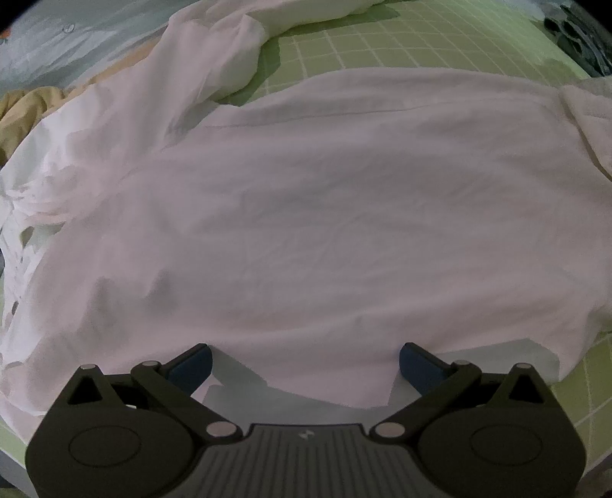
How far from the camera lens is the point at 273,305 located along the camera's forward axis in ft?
0.46

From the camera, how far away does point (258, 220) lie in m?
0.16

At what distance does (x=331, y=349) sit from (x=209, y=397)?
0.07 meters

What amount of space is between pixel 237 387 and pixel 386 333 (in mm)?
78

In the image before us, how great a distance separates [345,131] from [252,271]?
0.364 feet

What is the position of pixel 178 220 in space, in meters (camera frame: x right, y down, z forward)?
(-0.082, -0.031, 0.168)

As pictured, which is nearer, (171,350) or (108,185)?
(171,350)

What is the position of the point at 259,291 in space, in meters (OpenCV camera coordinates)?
(-0.024, 0.012, 0.144)

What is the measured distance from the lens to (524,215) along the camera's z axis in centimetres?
13.8

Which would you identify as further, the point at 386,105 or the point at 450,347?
the point at 386,105

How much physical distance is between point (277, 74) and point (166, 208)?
160mm

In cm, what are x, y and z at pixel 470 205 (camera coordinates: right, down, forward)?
(9.7, -3.7, 14.5)

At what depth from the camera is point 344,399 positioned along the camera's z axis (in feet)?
0.41

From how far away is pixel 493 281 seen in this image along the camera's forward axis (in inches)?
5.01

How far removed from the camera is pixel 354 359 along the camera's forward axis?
5.04 inches

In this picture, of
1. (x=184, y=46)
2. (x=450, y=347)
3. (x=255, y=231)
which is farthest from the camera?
(x=184, y=46)

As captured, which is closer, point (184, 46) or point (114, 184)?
point (114, 184)

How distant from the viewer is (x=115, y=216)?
0.18 meters

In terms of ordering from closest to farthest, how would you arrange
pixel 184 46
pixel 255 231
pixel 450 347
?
1. pixel 450 347
2. pixel 255 231
3. pixel 184 46

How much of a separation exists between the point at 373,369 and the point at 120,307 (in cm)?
15.5

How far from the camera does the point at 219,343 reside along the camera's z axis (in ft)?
0.45

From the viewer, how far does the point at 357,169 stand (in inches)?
6.29

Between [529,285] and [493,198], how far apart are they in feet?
0.19
